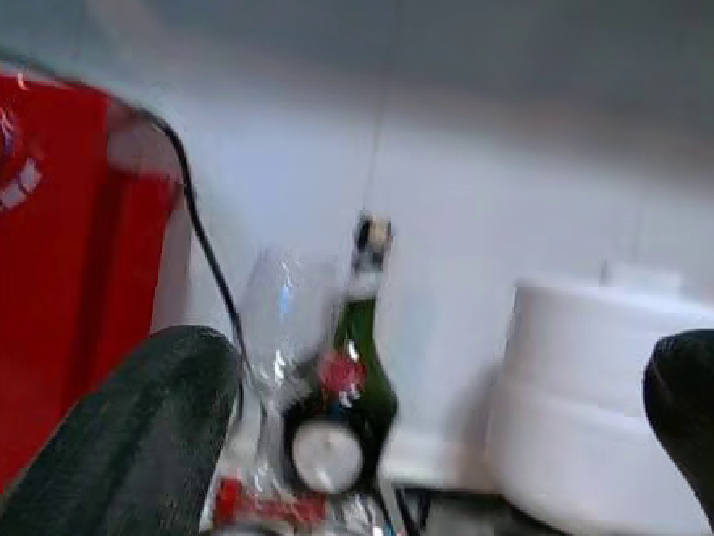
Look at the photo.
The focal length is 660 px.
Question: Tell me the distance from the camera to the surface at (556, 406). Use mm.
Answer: Roughly 426 millimeters from the viewpoint.

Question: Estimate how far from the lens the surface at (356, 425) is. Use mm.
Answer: 510 millimeters or so.

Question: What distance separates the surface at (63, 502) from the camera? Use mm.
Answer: Its depth is about 58 millimeters.

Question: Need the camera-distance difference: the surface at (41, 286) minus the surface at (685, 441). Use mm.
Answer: The surface at (41, 286) is 319 millimeters farther back.

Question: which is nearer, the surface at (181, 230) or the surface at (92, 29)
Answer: The surface at (181, 230) is closer.

